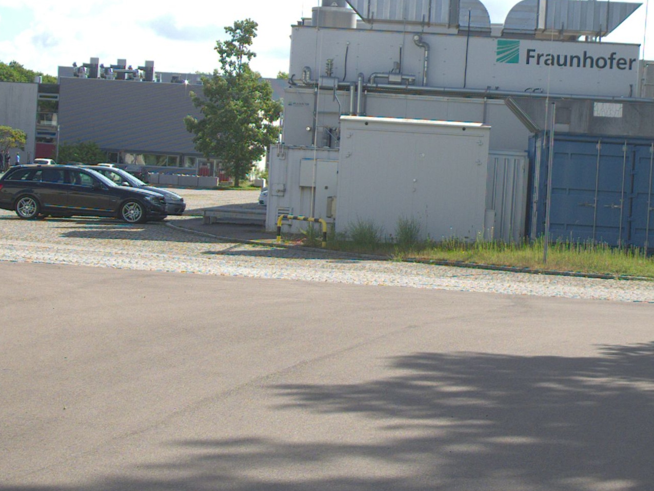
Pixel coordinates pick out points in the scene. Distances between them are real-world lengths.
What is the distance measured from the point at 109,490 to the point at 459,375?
523 centimetres

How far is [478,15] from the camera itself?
43283 millimetres

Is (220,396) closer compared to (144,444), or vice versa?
(144,444)

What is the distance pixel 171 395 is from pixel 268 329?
4.23m

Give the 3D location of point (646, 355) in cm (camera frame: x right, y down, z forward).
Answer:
(275, 94, 1516)

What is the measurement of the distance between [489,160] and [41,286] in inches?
722

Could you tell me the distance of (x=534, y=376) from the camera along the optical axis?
507 inches

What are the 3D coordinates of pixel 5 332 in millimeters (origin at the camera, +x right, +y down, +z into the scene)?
(-2547, 682, 13950)

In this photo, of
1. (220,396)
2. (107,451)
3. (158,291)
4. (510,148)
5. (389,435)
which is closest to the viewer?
(107,451)

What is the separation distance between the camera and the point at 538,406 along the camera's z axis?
11.5 metres

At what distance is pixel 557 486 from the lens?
28.7 feet

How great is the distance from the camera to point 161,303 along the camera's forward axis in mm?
17623

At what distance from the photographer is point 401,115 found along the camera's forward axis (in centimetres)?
4282

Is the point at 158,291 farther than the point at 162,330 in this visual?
Yes

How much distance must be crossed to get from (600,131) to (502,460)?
27.9 meters

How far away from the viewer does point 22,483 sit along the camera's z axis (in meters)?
8.00

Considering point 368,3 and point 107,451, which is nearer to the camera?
point 107,451

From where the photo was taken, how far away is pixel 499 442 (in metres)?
9.90

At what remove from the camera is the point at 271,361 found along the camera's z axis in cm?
1290

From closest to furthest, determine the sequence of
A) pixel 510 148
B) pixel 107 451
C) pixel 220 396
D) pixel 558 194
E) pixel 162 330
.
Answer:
pixel 107 451
pixel 220 396
pixel 162 330
pixel 558 194
pixel 510 148

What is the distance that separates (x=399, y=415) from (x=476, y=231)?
25.7 m

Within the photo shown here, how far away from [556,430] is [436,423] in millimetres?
720

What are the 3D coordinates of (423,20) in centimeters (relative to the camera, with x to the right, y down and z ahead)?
(240, -552, 4346)
